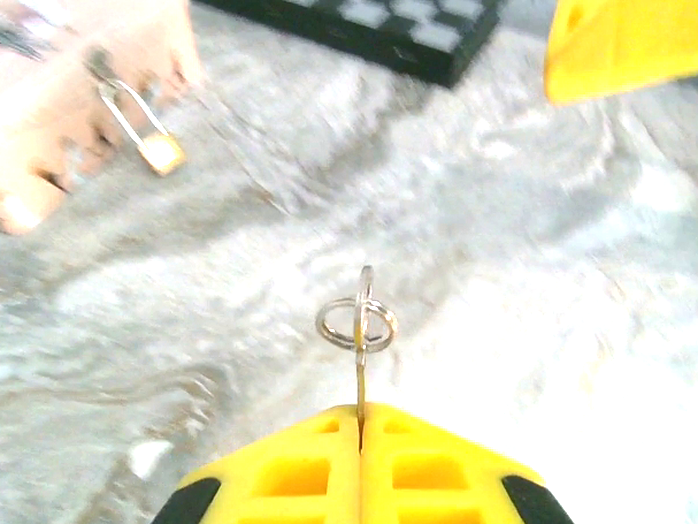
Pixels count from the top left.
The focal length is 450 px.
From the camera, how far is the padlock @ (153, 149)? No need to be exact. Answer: Roughly 36 centimetres.
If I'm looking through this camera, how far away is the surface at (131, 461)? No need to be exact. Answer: Roughly 24 centimetres.
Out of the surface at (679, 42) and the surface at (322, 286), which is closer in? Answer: The surface at (679, 42).
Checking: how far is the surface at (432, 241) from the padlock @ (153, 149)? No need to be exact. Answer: Roughly 23 centimetres.
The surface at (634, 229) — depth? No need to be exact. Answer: Roughly 36 centimetres.
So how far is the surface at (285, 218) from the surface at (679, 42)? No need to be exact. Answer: Roughly 27 centimetres.
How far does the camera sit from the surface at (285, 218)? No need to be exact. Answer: Roughly 35 centimetres.
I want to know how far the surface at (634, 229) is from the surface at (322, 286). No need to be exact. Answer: Roughly 25 centimetres.
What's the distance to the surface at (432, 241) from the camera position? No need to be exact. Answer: Roughly 34 centimetres.
